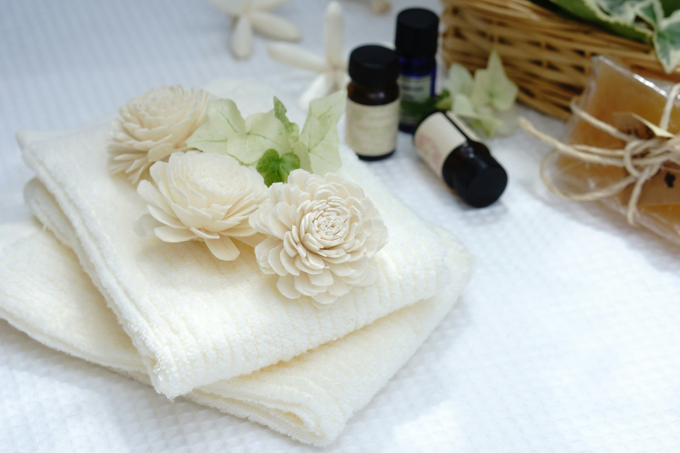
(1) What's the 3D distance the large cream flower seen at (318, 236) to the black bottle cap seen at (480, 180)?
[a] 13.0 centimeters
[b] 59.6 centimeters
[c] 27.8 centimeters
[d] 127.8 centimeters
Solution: [a] 13.0 centimeters
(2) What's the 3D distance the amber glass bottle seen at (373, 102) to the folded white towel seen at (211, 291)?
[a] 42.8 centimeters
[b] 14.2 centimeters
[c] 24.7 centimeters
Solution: [b] 14.2 centimeters
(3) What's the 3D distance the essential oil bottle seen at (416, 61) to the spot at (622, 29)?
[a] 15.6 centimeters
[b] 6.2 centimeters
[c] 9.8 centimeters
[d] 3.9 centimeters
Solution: [c] 9.8 centimeters
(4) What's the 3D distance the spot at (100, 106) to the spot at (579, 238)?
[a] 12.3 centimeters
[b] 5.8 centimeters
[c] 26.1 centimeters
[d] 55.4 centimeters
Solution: [c] 26.1 centimeters
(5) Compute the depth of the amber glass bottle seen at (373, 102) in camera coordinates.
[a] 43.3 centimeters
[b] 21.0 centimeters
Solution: [a] 43.3 centimeters
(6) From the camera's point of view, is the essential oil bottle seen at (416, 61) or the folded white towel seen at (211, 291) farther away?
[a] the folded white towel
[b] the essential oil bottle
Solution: [b] the essential oil bottle
